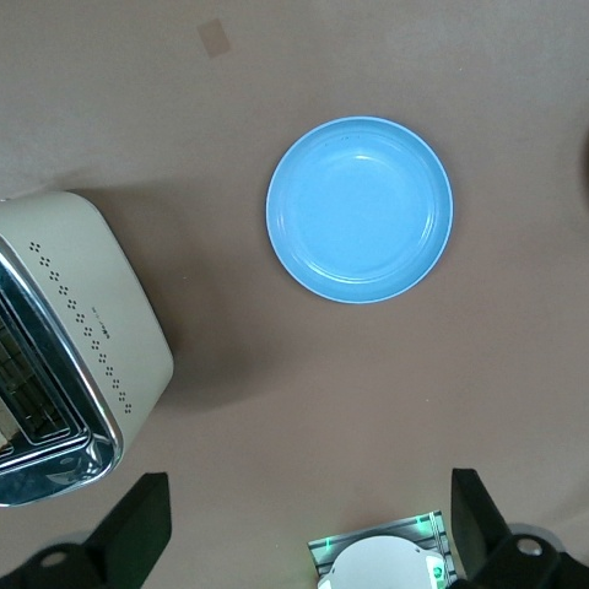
How far left/right, up/down and in/out from the fingertips is the toaster in metres? Number only. Count right and up and forward as positive. -> [-0.217, 0.027, 0.205]
what in-plane offset gets the end effector aligned with the blue plate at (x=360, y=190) in the wrist cam view
(in metres) Number only. Positive means right and up. -> [0.027, 0.148]
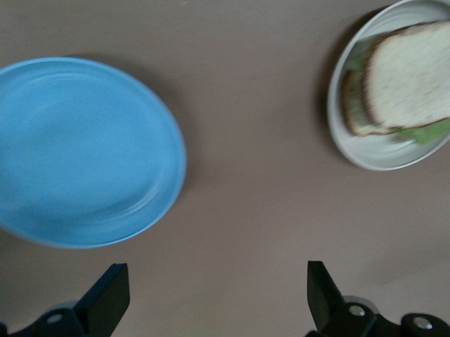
How far left/right, up/down and in/out from the fingertips is the blue plate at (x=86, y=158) in metres? Number only. Count right and up and forward as positive. -> [-0.145, 0.045, 0.145]
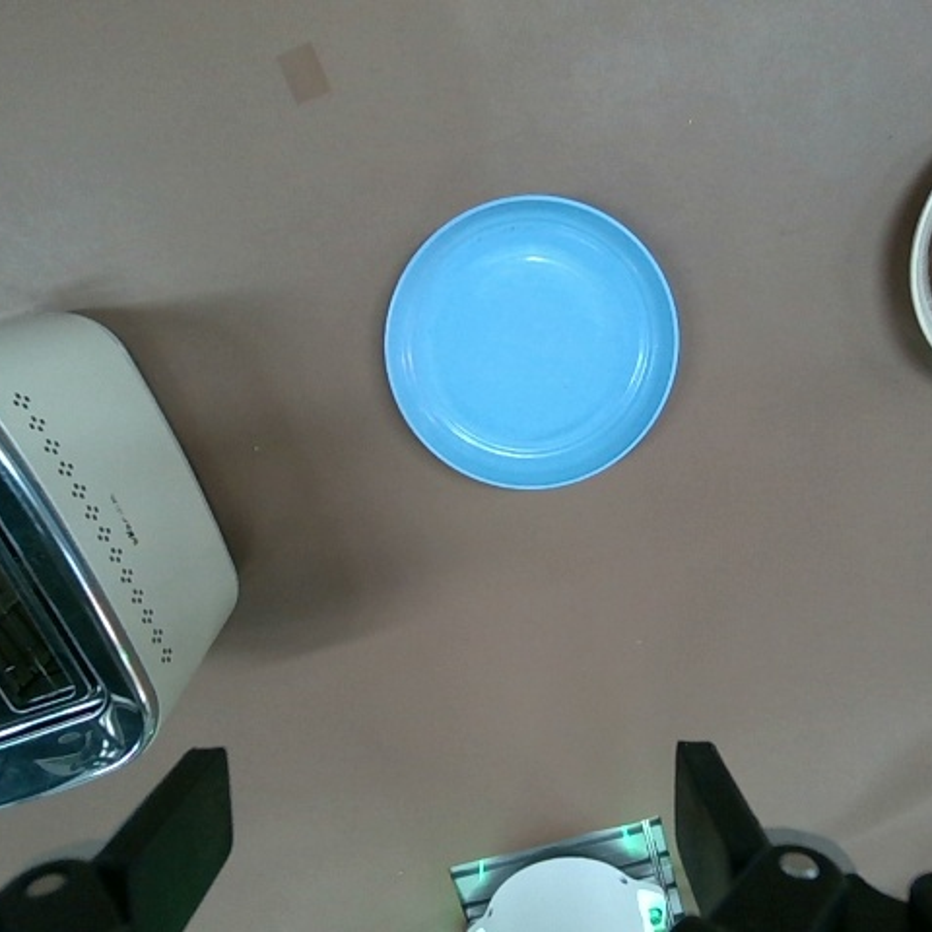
How far left/right, up/down and in/out from the fingertips is the blue plate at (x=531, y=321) in metres? Number only. Count right and up and forward as positive. -> [0.027, 0.136, 0.366]
